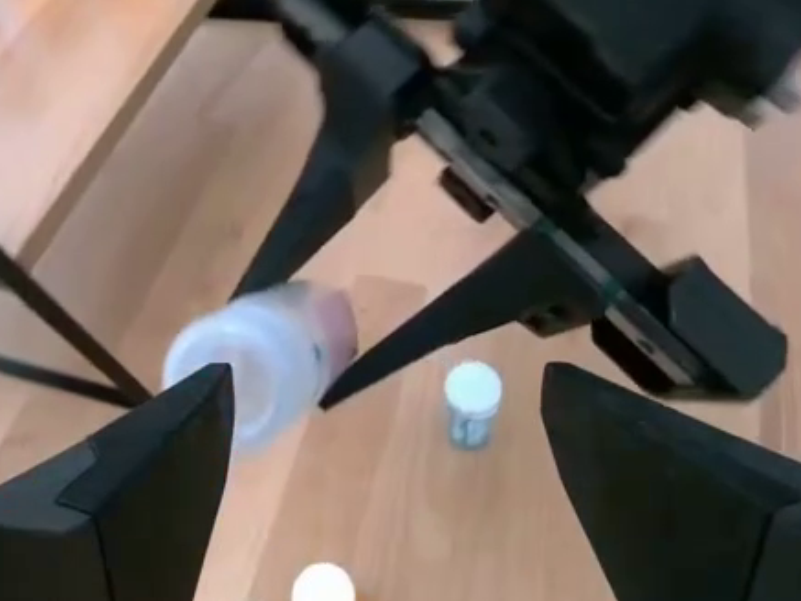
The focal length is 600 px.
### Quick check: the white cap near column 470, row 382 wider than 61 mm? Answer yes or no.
no

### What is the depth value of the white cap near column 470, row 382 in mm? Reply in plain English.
From the lens, the white cap near column 470, row 382 is about 280 mm away.

